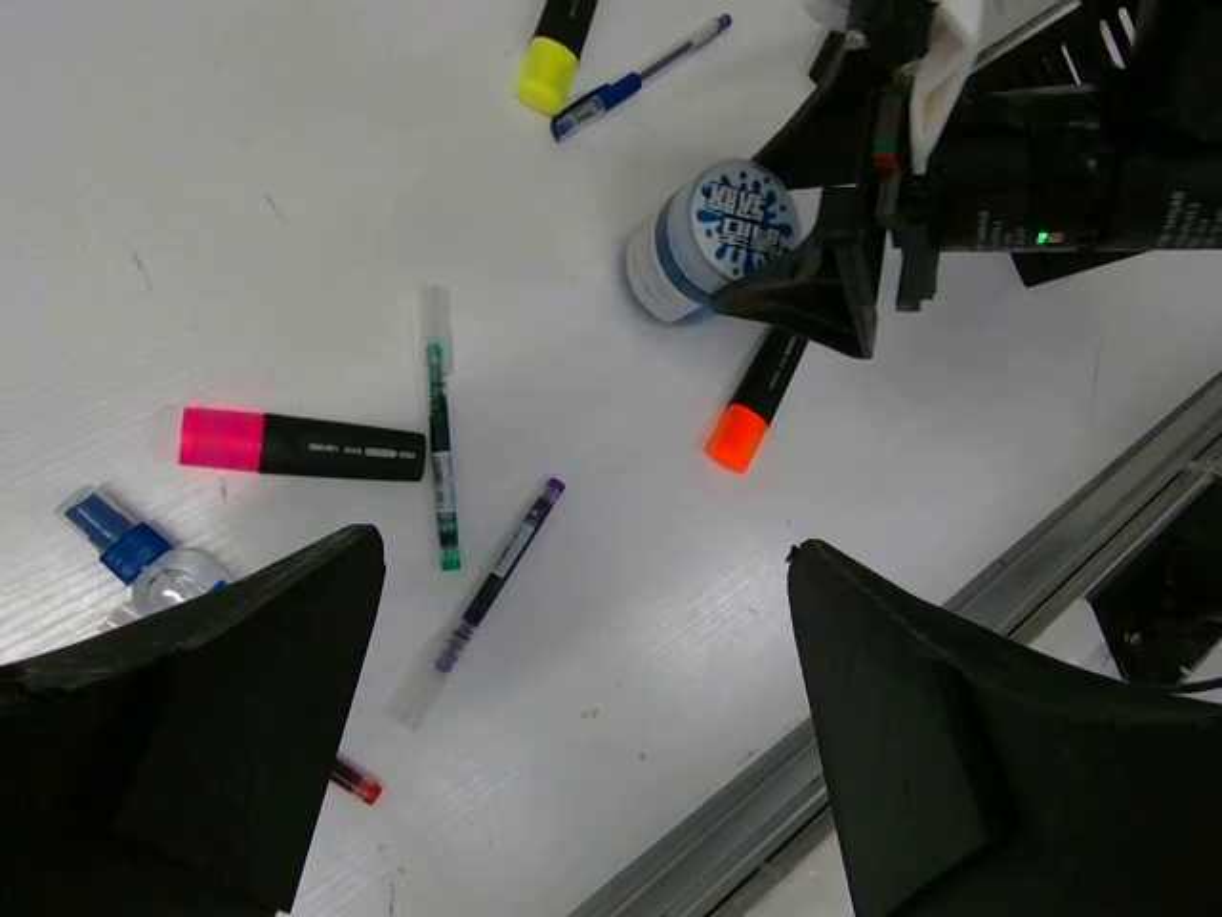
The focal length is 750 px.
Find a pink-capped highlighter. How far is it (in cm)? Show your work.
Position in the image: (235, 440)
Opposite edges: (300, 475), (306, 420)
Size in pixels = √((306 − 300)² + (475 − 420)²) = 55 px
Physical size ≈ 2.5 cm
Distance = focal length × physical size ÷ size in pixels = 750 × 2.5 ÷ 55 = 34.1 cm
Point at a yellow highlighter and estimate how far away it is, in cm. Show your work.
Position in the image: (558, 42)
Opposite edges: (532, 45), (577, 59)
Size in pixels = √((577 − 532)² + (59 − 45)²) = 47 px
Physical size ≈ 2.5 cm
Distance = focal length × physical size ÷ size in pixels = 750 × 2.5 ÷ 47 = 39.9 cm
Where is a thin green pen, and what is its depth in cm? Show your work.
Position in the image: (434, 297)
Opposite edges: (433, 286), (453, 570)
Size in pixels = √((453 − 433)² + (570 − 286)²) = 285 px
Physical size ≈ 14.3 cm
Distance = focal length × physical size ÷ size in pixels = 750 × 14.3 ÷ 285 = 37.6 cm
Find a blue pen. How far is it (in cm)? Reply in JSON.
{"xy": [608, 96], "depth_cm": 41.6}
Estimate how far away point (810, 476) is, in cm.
46.5
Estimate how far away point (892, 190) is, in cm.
25.5
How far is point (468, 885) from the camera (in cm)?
36.6
